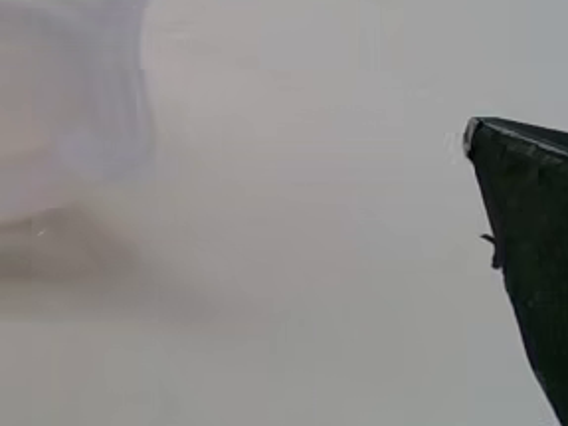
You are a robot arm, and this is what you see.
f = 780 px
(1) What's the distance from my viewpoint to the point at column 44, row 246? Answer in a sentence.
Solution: The distance from the camera to the point at column 44, row 246 is 0.164 m.
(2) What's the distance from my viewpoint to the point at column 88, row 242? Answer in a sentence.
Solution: The distance from the camera to the point at column 88, row 242 is 0.168 m.
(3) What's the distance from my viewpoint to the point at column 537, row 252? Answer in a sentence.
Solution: The distance from the camera to the point at column 537, row 252 is 0.090 m.
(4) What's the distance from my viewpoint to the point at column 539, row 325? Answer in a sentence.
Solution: The distance from the camera to the point at column 539, row 325 is 0.091 m.
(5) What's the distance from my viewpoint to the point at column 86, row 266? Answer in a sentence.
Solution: The distance from the camera to the point at column 86, row 266 is 0.164 m.
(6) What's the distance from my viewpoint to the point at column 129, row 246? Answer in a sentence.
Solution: The distance from the camera to the point at column 129, row 246 is 0.169 m.
